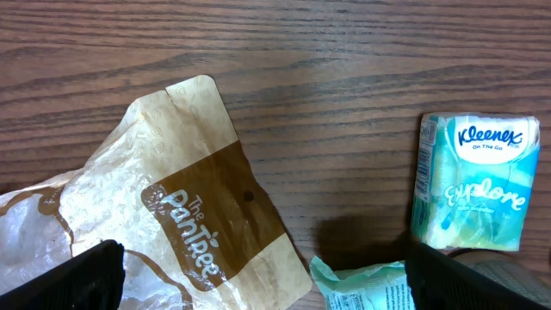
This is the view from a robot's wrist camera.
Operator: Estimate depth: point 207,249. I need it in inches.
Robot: Maybe 6.1 in.
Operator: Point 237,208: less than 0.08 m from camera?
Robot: no
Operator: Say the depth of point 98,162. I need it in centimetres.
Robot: Point 98,162 sits about 14.6 cm away.
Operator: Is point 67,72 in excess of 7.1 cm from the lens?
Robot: yes
